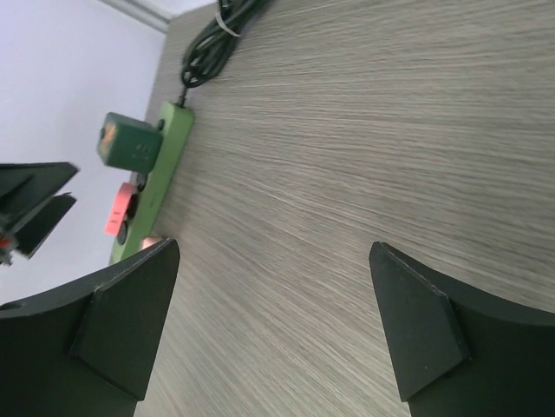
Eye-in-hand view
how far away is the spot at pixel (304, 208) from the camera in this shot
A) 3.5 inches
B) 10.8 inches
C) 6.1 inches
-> B
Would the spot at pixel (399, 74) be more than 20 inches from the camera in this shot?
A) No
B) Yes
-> A
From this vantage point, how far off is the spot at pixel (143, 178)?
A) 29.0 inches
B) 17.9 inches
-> B
